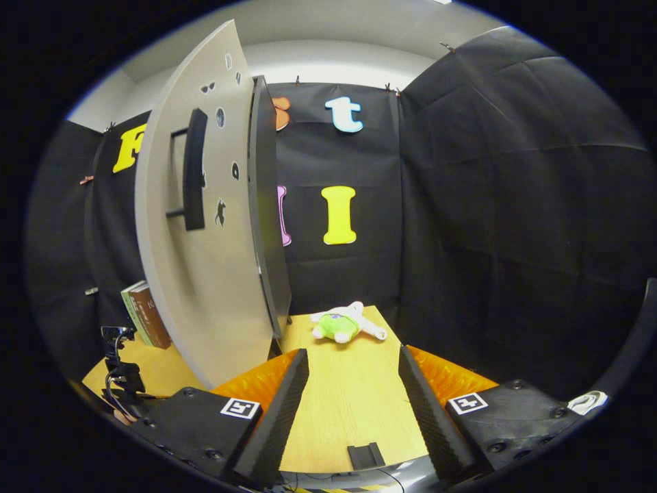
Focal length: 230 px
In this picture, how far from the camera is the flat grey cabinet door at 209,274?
I'd estimate 0.252 m.

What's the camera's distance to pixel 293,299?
About 1.013 m from the camera.

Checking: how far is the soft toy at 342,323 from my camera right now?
Roughly 0.648 m from the viewpoint.

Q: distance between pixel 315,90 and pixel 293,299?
I'd say 1.233 m.

